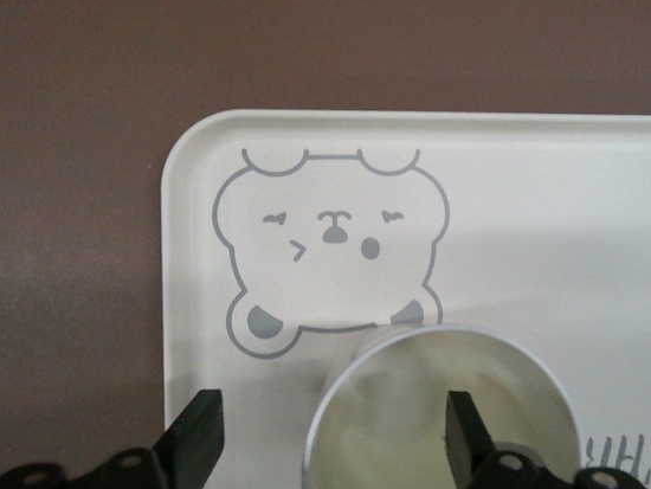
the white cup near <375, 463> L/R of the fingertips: right
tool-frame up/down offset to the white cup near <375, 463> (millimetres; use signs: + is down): 31
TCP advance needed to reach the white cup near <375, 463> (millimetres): 27
